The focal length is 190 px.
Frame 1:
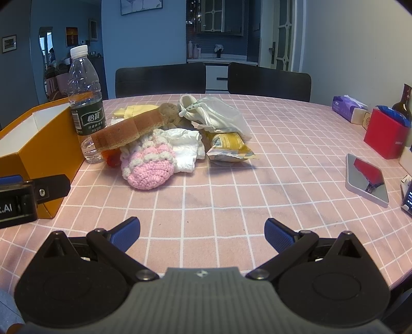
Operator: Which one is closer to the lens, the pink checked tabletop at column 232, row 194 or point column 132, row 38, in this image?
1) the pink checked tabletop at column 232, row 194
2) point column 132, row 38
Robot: 1)
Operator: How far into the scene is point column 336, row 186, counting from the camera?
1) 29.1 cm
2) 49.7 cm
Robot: 1)
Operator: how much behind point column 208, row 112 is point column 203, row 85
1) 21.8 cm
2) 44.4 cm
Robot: 2)
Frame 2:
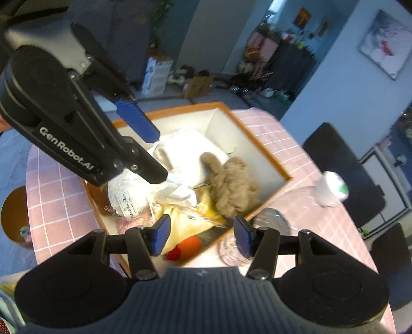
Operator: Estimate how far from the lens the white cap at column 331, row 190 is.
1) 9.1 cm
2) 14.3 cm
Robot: 2)
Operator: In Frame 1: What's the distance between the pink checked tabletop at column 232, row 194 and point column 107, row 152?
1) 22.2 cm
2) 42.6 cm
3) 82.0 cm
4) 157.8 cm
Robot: 1)
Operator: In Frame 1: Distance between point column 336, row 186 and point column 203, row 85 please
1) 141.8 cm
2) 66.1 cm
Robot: 2)
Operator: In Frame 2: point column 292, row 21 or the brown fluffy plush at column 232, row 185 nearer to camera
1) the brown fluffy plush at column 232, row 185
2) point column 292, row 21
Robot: 1)
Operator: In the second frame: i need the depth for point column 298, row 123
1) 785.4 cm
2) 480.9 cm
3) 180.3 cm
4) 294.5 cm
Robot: 3)
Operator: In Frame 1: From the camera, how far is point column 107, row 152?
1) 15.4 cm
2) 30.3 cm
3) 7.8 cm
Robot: 2)
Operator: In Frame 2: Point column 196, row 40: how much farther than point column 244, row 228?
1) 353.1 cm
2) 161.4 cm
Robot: 2)
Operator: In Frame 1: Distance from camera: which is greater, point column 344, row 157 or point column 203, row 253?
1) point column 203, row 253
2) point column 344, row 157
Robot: 2)
